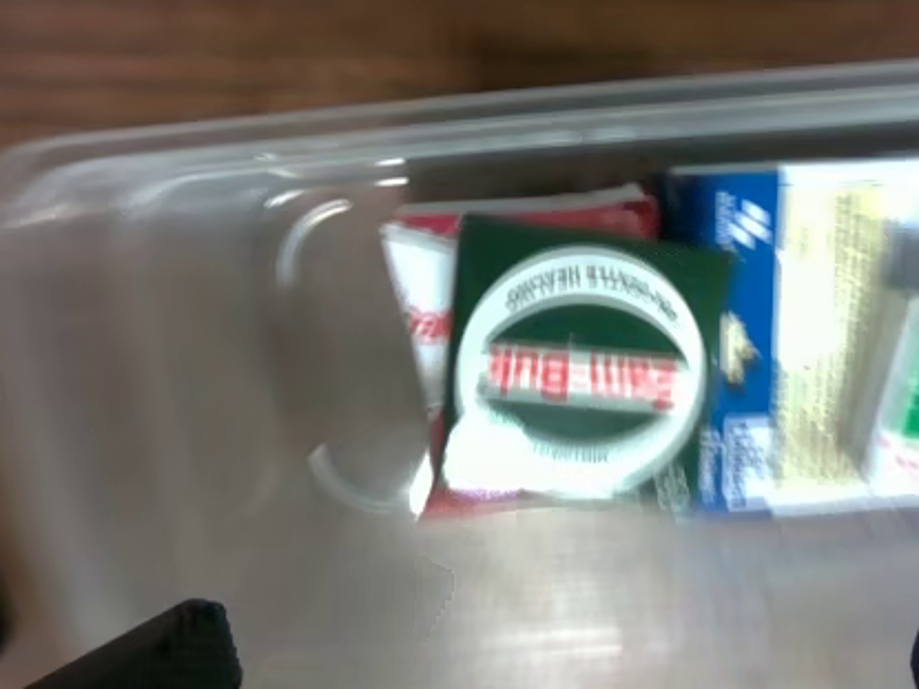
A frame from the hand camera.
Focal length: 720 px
Which horizontal and vertical shift centers the end effector on the container at x=548, y=641? Answer in inches. Roughly is fine. Answer: 0 to the left, 5 down
What is the projected distance from the fingertips to the container at x=548, y=641 along the approach direction? Answer in inches. Roughly is fine. Leave out the unit. Answer: 5
